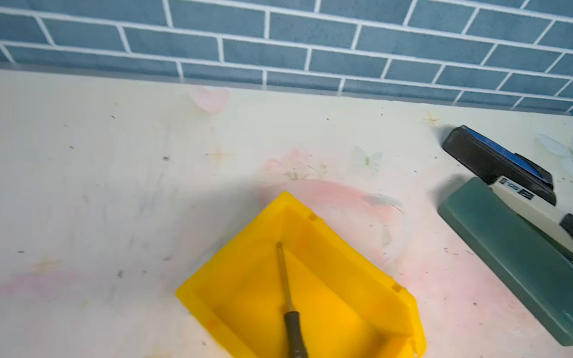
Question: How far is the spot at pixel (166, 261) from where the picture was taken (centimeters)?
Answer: 29.9 centimeters

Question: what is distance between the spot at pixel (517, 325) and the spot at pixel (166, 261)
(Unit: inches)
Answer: 15.0 inches

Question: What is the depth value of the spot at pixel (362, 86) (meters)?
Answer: 0.494 meters

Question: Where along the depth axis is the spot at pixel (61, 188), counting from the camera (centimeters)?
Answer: 33.4 centimeters

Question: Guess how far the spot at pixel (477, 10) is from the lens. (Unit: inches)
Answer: 16.1 inches

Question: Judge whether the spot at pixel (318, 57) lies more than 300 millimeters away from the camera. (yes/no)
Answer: Yes

